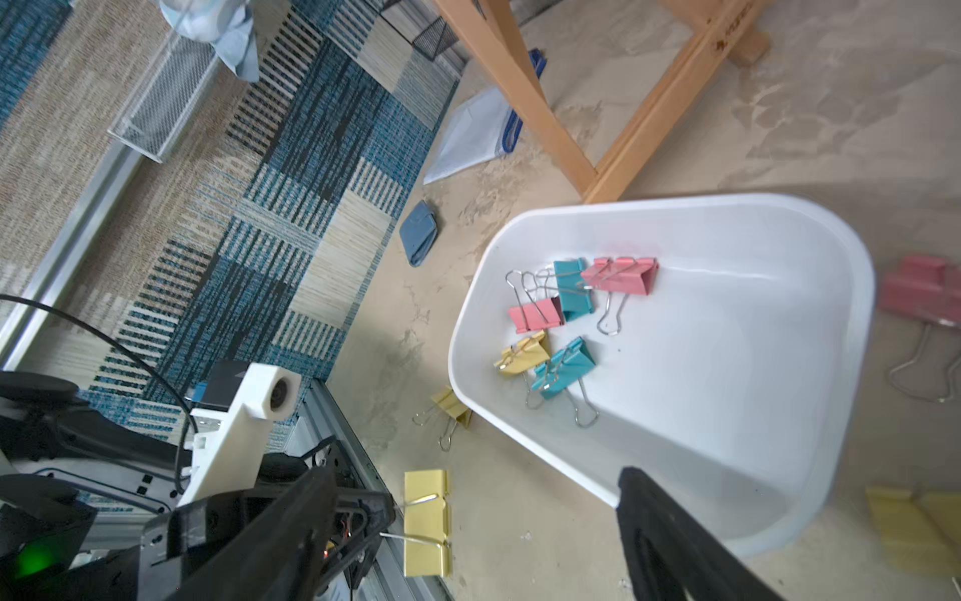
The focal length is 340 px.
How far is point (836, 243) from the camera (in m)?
0.152
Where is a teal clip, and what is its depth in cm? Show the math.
Location: (568, 366)
Edges: (533, 389), (587, 351)
Span in the image = sqrt((587 - 533)**2 + (389 - 351)**2) = 66 px
Actual span ~ 5.6 cm
Depth = focal length * actual span / span in the image = 340 * 5.6 / 66 = 28.8 cm
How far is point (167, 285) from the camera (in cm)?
56.4
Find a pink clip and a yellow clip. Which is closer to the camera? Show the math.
Pink clip: pixel (625, 274), depth ~ 26.3 cm
Yellow clip: pixel (528, 353), depth ~ 30.1 cm
Compare the depths: 26.3 < 30.1
Answer: pink clip
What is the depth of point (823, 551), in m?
0.158
